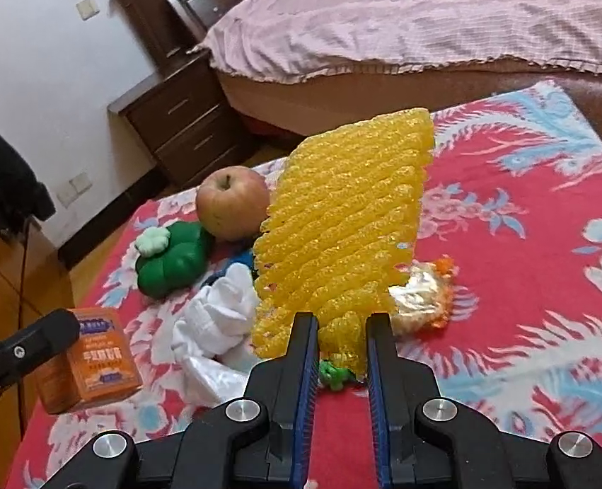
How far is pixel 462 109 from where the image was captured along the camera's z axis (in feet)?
1.372

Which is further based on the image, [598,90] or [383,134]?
[598,90]

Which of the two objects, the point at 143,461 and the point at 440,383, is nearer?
the point at 143,461

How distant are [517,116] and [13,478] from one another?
0.613m

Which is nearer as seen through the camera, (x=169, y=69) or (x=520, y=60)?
(x=520, y=60)

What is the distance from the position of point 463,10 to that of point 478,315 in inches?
30.27

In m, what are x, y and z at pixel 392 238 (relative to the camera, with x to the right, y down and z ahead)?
(0.025, -0.002, 0.118)

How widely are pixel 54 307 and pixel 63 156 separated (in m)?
0.761

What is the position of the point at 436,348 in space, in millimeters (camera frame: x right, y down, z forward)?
(79, 62, 245)

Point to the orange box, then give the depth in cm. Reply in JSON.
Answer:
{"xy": [90, 359], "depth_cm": 19.7}

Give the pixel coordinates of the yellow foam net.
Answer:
(345, 238)

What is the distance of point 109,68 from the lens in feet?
5.711

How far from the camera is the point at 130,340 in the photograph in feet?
1.278

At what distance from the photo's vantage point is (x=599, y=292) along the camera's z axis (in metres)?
0.212

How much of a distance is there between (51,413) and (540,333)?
269 mm

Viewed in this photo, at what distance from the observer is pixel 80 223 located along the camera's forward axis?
1921 mm

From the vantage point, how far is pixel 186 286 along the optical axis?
0.409m

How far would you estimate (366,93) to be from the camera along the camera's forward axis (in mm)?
992

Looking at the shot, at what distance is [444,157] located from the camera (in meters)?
0.373
